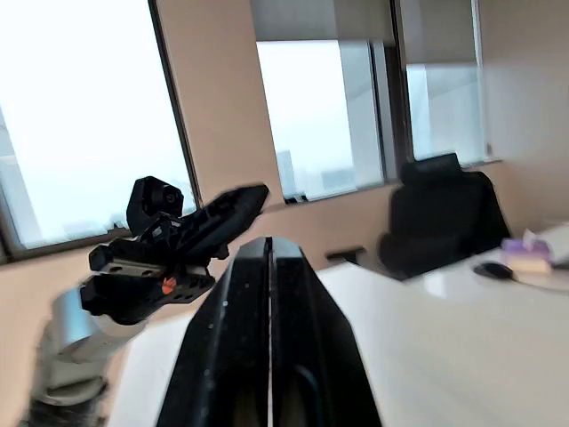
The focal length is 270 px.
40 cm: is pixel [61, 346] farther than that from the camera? No
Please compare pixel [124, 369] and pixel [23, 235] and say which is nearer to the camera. Pixel [124, 369]
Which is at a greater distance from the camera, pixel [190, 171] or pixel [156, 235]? Pixel [190, 171]
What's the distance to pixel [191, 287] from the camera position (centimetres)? 22.0 cm
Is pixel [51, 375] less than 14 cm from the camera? No
